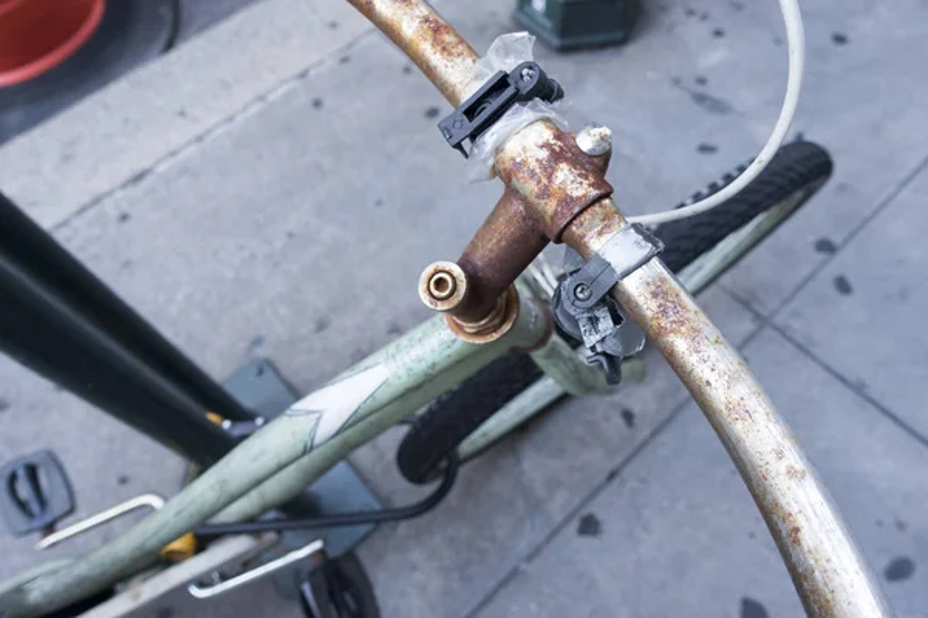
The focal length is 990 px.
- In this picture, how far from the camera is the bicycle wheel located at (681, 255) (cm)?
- Approximately 104.9 centimeters.
